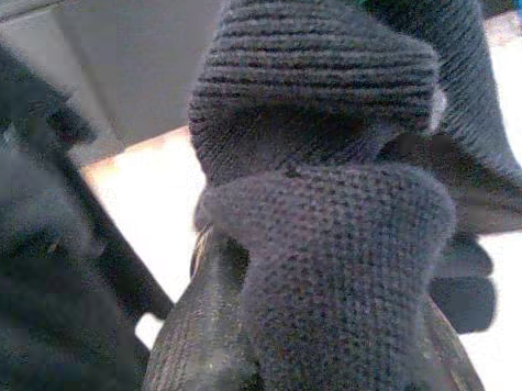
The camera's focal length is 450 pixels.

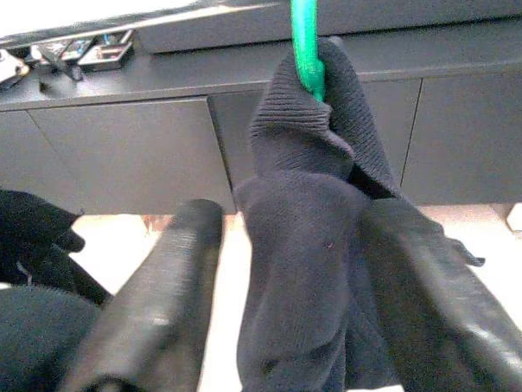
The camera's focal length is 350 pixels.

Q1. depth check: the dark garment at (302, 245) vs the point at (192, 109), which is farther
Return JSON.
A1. {"value": "point at (192, 109)"}

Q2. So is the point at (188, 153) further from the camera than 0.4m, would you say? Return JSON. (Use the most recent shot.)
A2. {"value": true}

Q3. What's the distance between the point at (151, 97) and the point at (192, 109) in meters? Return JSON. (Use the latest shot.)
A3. {"value_m": 0.075}

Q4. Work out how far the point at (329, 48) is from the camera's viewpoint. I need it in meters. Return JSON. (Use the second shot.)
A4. {"value_m": 0.096}

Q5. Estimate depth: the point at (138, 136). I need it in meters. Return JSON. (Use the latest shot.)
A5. {"value_m": 0.697}

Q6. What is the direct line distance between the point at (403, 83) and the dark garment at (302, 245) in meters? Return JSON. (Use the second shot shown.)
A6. {"value_m": 0.555}

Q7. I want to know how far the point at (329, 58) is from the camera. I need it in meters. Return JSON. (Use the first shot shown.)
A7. {"value_m": 0.056}

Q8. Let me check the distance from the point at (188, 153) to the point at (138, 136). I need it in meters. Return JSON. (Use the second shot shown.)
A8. {"value_m": 0.102}

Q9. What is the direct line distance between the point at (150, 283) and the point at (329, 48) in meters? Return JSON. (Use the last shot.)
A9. {"value_m": 0.076}

